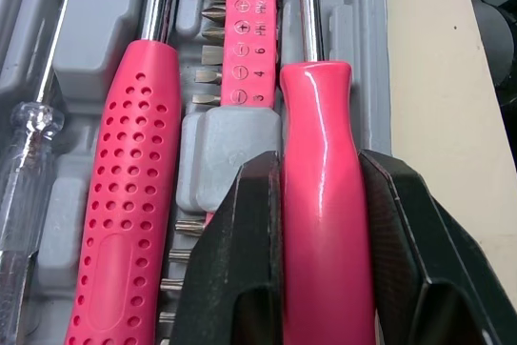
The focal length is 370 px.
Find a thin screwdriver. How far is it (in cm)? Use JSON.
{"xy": [109, 340], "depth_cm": 8.6}
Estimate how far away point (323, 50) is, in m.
0.116
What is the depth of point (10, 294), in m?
0.094
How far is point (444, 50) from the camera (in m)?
0.140
